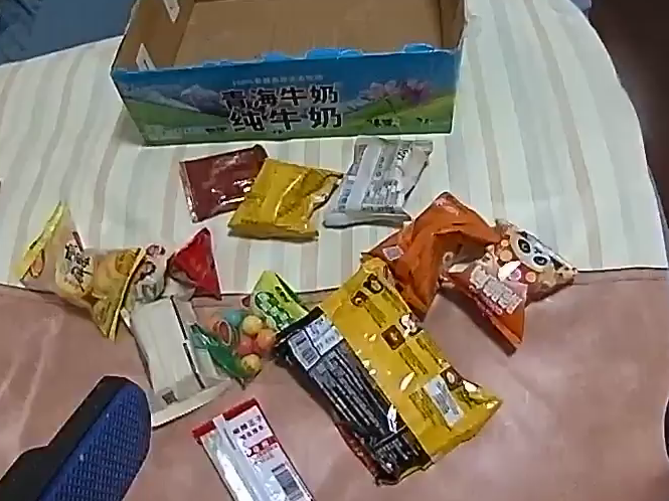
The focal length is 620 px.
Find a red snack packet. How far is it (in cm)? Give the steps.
Position in the image: (514, 272)
Opposite edges: (478, 310), (544, 243)
Span in pixels = √((544 − 478)² + (310 − 243)²) = 94 px
Physical span ≈ 8.1 cm
Depth = focal length × physical span ÷ span in pixels = 620 × 8.1 ÷ 94 = 53.4 cm
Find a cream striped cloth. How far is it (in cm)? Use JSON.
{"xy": [542, 149], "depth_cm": 60.8}
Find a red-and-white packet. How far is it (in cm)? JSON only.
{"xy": [240, 444], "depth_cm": 46.4}
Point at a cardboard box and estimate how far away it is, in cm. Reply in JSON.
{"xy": [297, 26], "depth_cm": 71.1}
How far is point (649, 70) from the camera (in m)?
1.86
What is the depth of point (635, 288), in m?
0.54
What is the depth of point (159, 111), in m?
0.57
